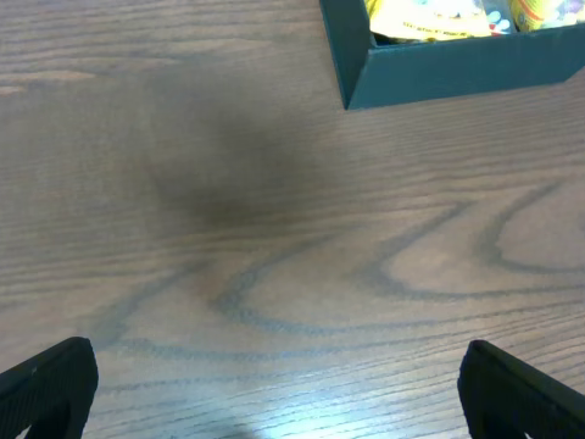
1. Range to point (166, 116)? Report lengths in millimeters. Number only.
329
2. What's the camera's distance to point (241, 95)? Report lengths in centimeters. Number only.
33.9
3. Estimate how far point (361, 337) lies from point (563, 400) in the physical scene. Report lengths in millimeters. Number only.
235
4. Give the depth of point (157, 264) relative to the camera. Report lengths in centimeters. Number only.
29.7
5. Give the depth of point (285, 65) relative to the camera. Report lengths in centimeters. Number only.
34.9
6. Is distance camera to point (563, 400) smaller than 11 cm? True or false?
true
